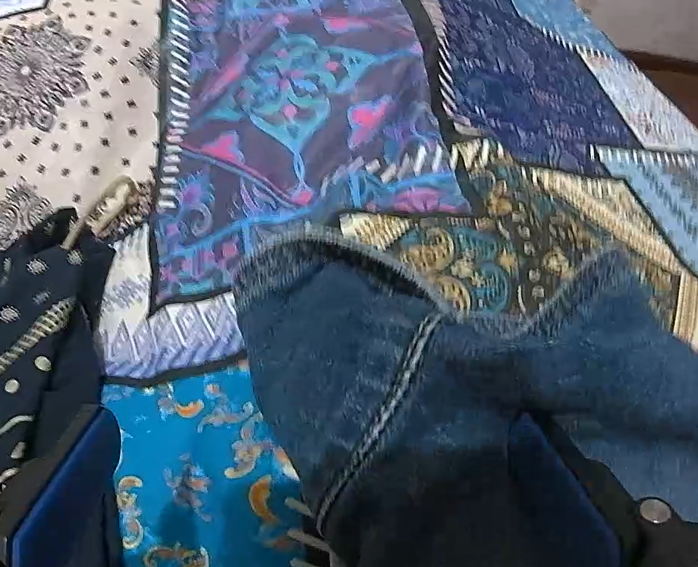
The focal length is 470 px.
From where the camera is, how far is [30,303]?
0.21m

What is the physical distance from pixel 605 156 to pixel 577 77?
0.10 m

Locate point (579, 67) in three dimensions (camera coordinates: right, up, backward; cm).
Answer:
(21.8, 19.8, -36.3)

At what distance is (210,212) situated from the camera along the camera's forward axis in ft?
0.82

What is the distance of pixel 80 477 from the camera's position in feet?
0.26

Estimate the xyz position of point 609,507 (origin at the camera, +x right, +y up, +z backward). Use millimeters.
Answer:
(47, -40, -67)

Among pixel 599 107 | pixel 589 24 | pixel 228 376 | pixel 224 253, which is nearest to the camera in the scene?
pixel 228 376

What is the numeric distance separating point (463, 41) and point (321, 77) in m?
0.10

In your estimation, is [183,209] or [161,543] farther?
[183,209]

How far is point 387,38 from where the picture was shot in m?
0.28

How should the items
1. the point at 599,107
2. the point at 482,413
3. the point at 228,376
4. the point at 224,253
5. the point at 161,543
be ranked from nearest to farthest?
the point at 482,413
the point at 161,543
the point at 228,376
the point at 224,253
the point at 599,107

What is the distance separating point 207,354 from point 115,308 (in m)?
0.08

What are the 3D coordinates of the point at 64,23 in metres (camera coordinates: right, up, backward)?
(-0.214, 0.201, -0.267)

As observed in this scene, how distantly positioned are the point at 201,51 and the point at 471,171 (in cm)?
22.3

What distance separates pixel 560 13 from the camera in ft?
1.37

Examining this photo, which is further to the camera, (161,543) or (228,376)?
(228,376)

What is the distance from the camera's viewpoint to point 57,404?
0.18 meters

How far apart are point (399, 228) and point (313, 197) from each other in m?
0.06

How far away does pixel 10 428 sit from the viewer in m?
0.16

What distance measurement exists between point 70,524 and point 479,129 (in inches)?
10.28

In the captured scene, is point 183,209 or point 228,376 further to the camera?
point 183,209

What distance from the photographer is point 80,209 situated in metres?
0.27

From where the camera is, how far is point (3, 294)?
21.1 centimetres
